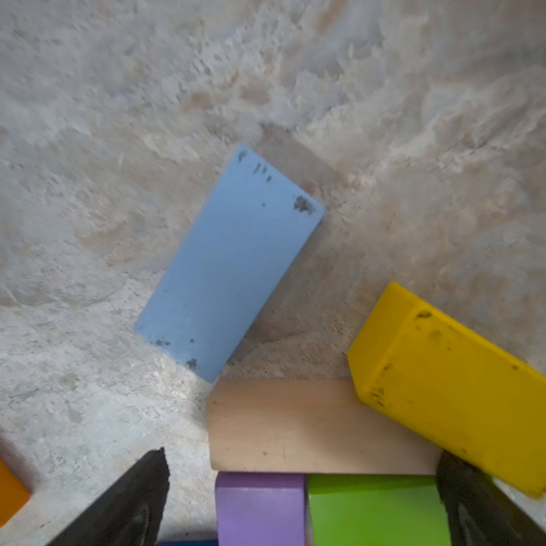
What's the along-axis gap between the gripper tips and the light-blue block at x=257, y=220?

2.2 centimetres.

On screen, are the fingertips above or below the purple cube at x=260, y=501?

Above.

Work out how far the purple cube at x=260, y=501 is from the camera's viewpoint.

10.2 centimetres.

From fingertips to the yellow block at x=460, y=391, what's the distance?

5.2 centimetres.

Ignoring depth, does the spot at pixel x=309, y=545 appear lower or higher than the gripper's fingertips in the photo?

Lower.

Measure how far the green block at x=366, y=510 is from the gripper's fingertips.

3.0 centimetres.

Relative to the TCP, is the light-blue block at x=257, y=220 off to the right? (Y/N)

N.

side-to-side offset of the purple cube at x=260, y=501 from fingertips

Left: 1.3 centimetres.

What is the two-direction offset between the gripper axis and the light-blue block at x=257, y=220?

Left: 1.1 centimetres; up: 6.6 centimetres.

